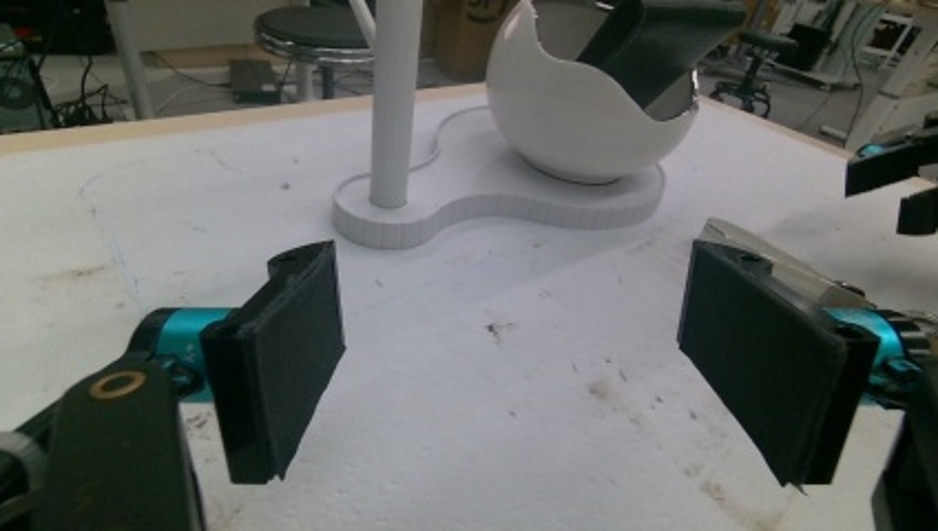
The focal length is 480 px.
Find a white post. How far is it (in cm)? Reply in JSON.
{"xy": [394, 49], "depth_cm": 21.1}
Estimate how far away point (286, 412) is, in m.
0.08
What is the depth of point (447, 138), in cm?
34.3
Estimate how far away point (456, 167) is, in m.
0.31
